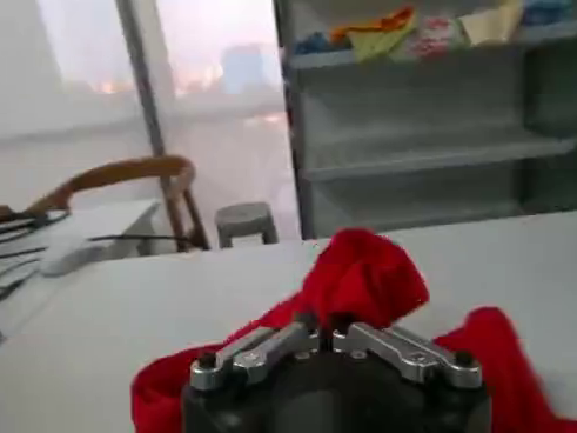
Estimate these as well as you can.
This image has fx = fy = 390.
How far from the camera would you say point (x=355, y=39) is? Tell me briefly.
Close to 1.17 m.
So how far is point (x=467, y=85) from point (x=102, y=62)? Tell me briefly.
About 1.61 m, straight-line.
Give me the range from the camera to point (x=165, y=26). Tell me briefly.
Maybe 1.72 m.
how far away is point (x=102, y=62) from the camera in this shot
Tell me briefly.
1.81 m, roughly.
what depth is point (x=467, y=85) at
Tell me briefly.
Depth: 1.53 m.
